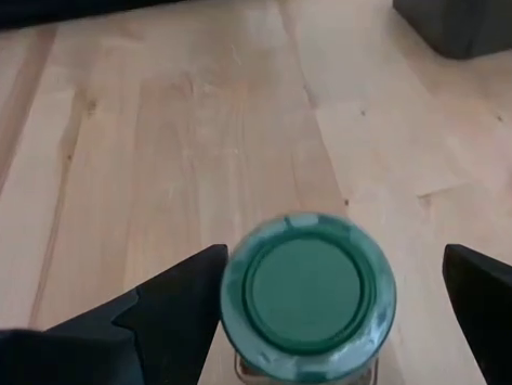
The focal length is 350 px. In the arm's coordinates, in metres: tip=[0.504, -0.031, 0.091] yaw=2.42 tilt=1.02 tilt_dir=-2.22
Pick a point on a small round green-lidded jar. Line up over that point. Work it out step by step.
Small round green-lidded jar: pixel (309, 293)
Going straight down, the gripper lands at: (337, 255)
Gap right in the image ~ -0.007 m
Gap up in the image ~ -0.017 m
Image right, in the arm's axes = (cos(yaw), sin(yaw)) = (cos(2.42), sin(2.42)) = (-0.751, 0.661)
Image up, in the arm's axes = (-sin(yaw), cos(yaw)) = (-0.661, -0.751)
Move = gap right * image right + gap up * image up = -0.007 * (-0.751, 0.661) + (-0.017) * (-0.661, -0.751) = (0.016, 0.008) m
New position = tip + move = (0.504, -0.031) + (0.016, 0.008) = (0.520, -0.023) m
Length of the move = sqrt(0.016**2 + 0.008**2) = 0.018 m
Lined up before moving (within 0.02 m)? 0.018 < 0.02, so yes
